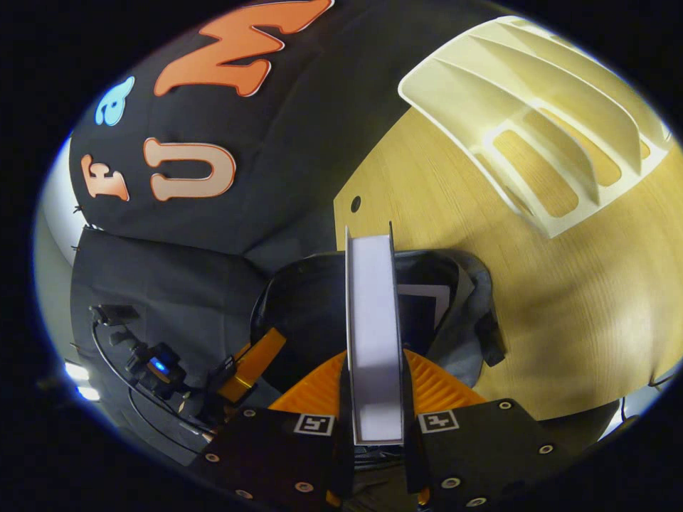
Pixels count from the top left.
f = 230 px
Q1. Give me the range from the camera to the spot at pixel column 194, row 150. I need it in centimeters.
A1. 46.3 cm

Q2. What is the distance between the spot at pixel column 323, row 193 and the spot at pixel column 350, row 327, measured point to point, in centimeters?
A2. 73.9 cm

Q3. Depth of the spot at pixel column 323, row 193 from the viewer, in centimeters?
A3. 79.9 cm

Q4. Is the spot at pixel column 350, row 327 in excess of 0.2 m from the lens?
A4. no

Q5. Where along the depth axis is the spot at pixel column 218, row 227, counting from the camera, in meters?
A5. 0.832 m

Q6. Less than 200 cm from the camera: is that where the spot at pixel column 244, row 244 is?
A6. yes

